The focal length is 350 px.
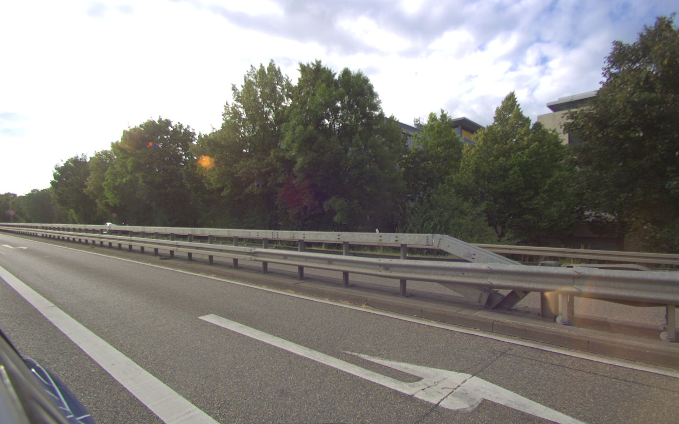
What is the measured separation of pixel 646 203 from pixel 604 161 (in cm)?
206

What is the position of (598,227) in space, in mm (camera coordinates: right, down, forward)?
(19339, 1210, 25845)

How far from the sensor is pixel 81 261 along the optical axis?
1253cm

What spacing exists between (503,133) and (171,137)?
35.6 m

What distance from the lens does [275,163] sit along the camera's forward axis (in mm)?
23532

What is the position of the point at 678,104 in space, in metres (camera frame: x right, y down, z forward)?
(13.39, -4.00, 13.70)

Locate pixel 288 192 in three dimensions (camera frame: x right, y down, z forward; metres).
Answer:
(-3.18, -1.26, 24.69)

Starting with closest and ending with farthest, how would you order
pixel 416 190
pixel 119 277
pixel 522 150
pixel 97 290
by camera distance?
pixel 97 290, pixel 119 277, pixel 522 150, pixel 416 190

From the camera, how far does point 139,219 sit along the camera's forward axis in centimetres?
4741

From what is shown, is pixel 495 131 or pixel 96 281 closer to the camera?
pixel 96 281

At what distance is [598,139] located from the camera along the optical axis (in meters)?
14.5

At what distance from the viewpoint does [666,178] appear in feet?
44.3

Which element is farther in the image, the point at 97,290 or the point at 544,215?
the point at 544,215

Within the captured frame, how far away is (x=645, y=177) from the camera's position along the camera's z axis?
13.5 metres

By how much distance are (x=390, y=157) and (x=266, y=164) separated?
28.4 ft

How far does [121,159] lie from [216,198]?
61.9ft

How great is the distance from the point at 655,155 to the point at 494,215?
1029 centimetres

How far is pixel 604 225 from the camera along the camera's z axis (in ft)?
85.6

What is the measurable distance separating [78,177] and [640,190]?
239ft

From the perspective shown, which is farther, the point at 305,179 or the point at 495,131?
the point at 495,131

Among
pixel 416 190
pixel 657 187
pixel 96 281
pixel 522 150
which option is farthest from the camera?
pixel 416 190

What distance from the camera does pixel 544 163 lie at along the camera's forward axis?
22.7 metres

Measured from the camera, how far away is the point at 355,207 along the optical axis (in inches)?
843
